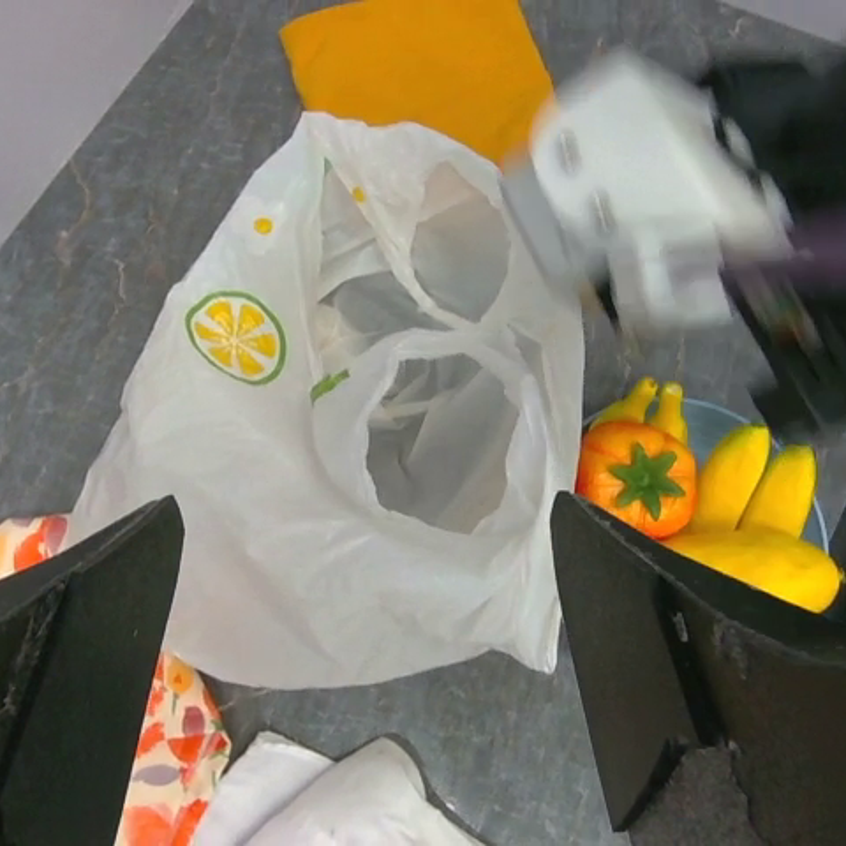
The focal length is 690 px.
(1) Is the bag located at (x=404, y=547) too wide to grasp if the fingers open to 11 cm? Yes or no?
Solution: yes
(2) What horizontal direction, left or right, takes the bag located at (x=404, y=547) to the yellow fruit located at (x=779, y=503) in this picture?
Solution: right
